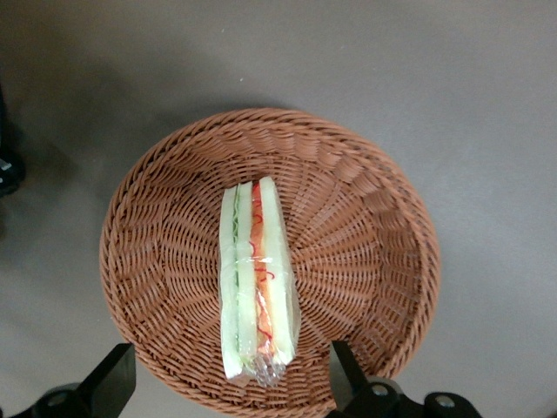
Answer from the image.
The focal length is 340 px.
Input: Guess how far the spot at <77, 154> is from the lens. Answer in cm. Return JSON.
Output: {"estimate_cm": 32.6}
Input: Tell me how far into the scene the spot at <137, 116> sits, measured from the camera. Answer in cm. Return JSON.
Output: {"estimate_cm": 31.3}
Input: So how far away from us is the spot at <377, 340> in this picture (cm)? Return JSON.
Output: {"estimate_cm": 32.0}
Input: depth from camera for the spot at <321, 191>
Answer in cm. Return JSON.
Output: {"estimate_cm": 30.6}
